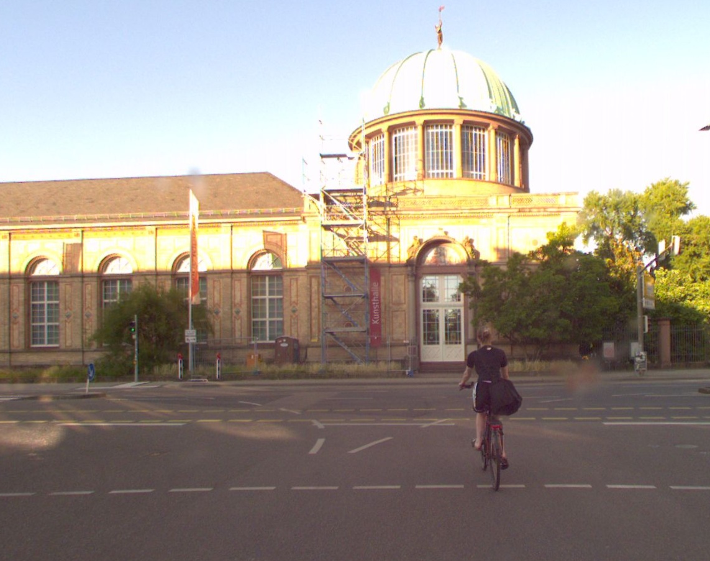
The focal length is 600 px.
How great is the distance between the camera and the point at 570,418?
12118 mm

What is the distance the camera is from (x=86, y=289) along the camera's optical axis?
41.1 meters

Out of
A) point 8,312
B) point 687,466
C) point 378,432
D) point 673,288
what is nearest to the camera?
point 687,466

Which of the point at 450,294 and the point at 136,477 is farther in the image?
the point at 450,294

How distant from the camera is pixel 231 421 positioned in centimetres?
1367

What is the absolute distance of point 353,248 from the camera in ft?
122

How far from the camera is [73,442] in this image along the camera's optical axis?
11.6 meters

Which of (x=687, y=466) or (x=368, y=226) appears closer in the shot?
(x=687, y=466)

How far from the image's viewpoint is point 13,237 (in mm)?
42449

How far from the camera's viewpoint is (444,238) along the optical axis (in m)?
35.8

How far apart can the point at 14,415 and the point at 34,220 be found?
29003mm

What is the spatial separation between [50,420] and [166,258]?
2554cm

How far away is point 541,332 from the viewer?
29.8m

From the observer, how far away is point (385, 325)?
36254 mm

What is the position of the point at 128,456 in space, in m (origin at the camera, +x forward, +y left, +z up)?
(9.60, 3.42, -2.70)

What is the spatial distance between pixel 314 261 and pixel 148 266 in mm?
10884

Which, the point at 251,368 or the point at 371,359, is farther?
the point at 371,359

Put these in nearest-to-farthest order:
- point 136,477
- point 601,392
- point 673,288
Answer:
point 136,477
point 601,392
point 673,288

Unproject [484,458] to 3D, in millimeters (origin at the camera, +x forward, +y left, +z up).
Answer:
(7518, -1705, -2289)

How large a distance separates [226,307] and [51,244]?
1222 cm

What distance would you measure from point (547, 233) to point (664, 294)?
9562 mm

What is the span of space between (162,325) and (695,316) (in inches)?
1232

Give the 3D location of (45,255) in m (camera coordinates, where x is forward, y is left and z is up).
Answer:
(41.88, 19.41, 1.37)
